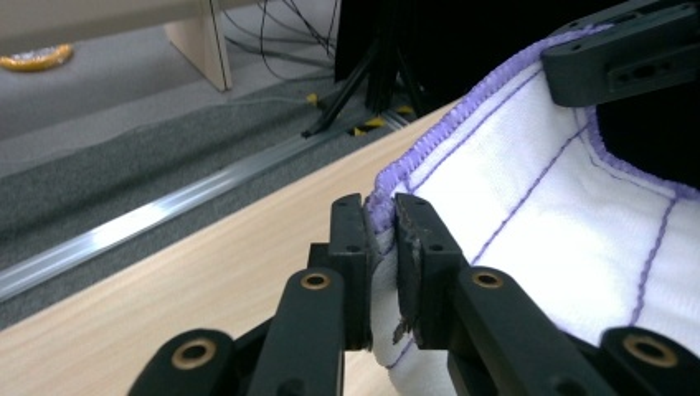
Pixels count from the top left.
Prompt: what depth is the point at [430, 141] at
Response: 12.1 cm

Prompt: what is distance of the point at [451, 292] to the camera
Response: 7.2 cm

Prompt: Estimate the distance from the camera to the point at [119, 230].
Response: 102.5 cm

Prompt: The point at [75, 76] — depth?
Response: 147.2 cm

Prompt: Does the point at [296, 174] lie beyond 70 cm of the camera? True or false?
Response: true

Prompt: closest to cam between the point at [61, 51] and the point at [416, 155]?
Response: the point at [416, 155]

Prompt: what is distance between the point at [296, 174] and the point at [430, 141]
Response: 116.7 cm

